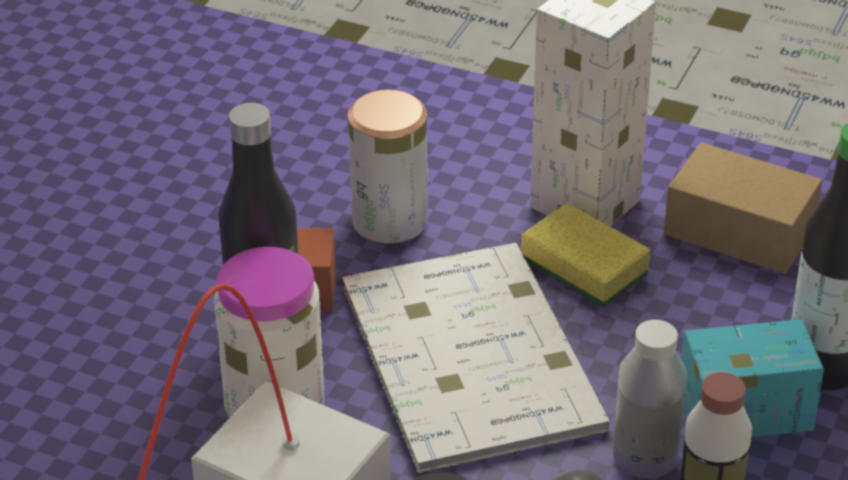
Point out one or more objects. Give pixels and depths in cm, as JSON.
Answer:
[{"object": "book", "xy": [472, 357], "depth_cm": 158.8}, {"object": "jar", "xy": [280, 321], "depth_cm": 146.3}]

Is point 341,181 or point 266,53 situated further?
point 266,53

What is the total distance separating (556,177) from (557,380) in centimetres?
22.0

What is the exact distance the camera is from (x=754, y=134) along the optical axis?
3025 millimetres

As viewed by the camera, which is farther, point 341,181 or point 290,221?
point 341,181

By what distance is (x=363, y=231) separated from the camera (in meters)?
1.71

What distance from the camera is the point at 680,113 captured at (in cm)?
306.9

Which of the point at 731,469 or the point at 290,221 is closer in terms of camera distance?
the point at 731,469

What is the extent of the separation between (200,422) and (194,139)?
1.221 ft

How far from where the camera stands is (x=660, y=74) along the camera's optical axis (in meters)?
3.15

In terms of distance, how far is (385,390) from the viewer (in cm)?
157.4

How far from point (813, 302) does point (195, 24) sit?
74.8 centimetres

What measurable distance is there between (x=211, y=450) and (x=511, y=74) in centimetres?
179.9

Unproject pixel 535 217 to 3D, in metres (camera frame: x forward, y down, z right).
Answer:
(1.743, -0.020, 0.098)

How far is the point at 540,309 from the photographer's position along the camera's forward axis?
1632mm

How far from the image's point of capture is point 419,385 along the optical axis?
1.56 m

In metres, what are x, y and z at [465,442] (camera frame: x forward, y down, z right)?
(1.514, 0.155, 0.032)

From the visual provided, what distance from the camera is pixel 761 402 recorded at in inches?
59.41
